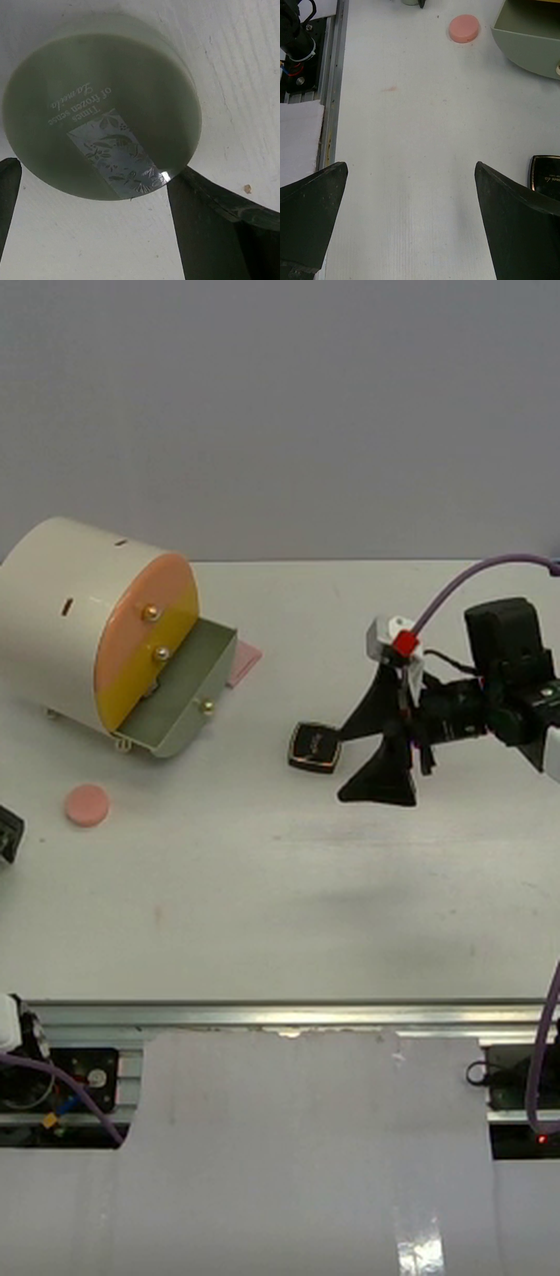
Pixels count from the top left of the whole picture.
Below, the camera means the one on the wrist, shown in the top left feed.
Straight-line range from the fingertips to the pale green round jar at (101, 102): 5.4 cm.
